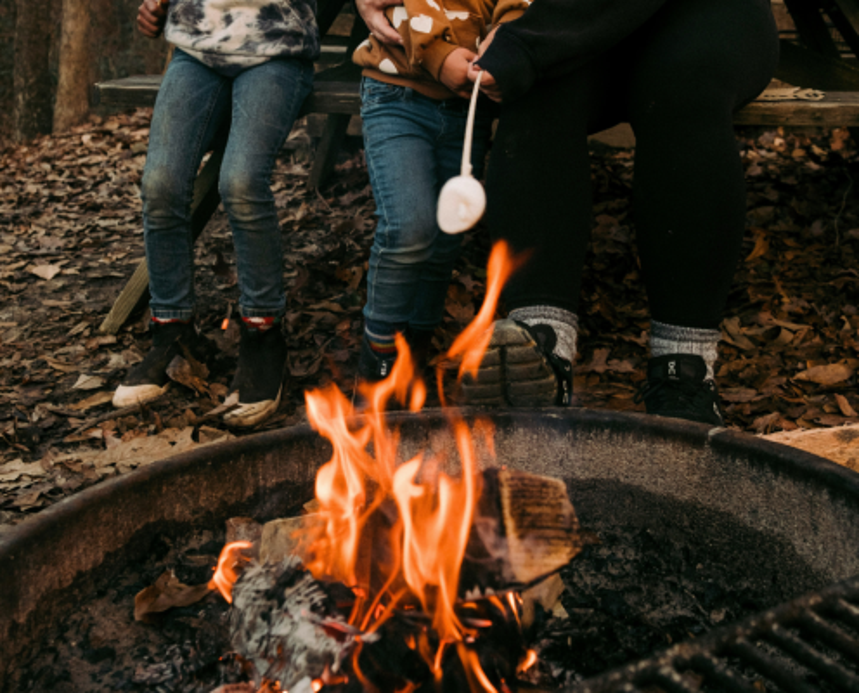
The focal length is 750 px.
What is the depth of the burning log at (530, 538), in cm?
134.7
